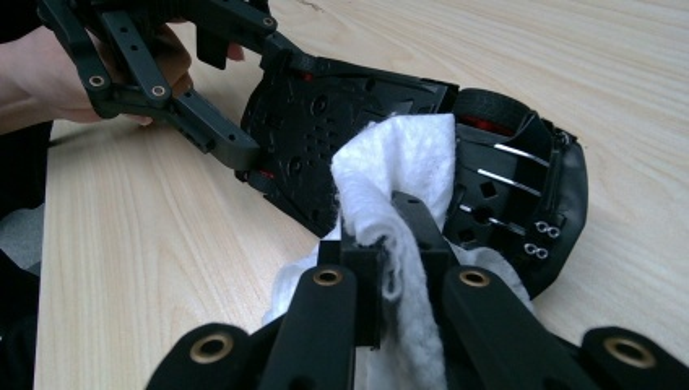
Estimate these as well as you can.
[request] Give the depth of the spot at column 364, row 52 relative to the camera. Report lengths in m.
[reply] 0.25
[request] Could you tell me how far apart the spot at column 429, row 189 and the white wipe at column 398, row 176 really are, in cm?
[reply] 1
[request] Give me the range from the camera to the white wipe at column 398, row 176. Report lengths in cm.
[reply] 10
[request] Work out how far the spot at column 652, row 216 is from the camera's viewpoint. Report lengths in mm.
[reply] 127
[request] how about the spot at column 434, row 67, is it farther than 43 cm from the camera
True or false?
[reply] false
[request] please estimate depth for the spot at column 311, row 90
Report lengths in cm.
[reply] 15
